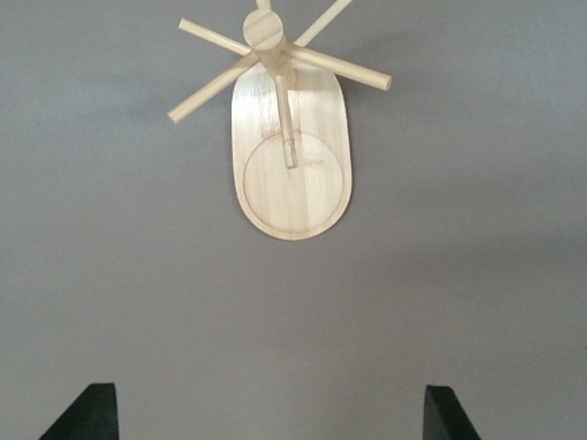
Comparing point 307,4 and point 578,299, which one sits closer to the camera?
point 307,4

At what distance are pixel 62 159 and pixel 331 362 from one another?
1.353ft

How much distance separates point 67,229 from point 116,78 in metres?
0.19

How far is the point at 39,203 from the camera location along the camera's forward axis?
63.6cm

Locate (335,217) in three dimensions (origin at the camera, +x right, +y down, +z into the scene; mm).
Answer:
(50, -3, 619)

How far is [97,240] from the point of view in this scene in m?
0.64

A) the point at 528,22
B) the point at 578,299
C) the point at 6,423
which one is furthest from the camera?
the point at 6,423

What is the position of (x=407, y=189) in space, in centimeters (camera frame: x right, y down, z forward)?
(13.6, -3.7, 62.0)

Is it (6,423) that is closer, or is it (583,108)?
(583,108)

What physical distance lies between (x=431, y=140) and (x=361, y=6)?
0.569 ft

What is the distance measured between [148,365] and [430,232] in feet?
1.28

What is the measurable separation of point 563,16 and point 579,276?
12.10 inches

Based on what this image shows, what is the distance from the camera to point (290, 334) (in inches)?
25.71

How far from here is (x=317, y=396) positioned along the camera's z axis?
0.67 meters

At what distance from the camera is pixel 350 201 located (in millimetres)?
624

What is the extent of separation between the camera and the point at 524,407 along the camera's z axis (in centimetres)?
65.9

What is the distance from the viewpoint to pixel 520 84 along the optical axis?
59.6 cm

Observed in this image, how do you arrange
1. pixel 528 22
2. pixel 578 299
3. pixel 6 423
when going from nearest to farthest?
pixel 528 22 < pixel 578 299 < pixel 6 423

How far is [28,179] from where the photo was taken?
24.88 inches

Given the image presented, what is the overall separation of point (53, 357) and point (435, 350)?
1.591 feet

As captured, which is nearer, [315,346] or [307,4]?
[307,4]

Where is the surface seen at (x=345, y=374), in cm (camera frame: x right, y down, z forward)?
(6.6, 19.6, 65.9)

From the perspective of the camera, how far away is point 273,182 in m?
0.61
